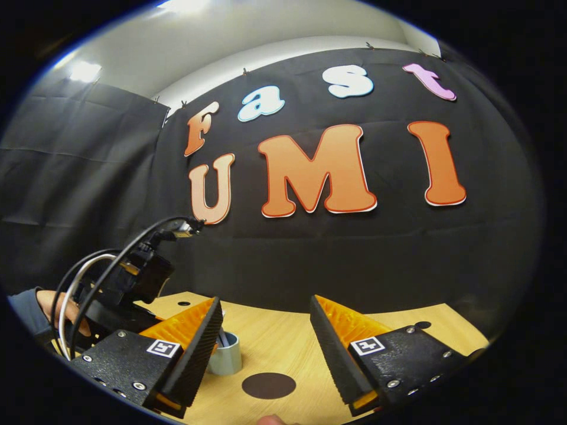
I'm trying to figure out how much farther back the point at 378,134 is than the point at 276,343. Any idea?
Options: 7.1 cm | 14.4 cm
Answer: 14.4 cm
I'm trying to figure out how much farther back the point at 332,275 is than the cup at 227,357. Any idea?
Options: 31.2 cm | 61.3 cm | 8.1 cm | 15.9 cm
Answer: 31.2 cm
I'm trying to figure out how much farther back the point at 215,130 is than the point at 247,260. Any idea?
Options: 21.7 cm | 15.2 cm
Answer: 15.2 cm
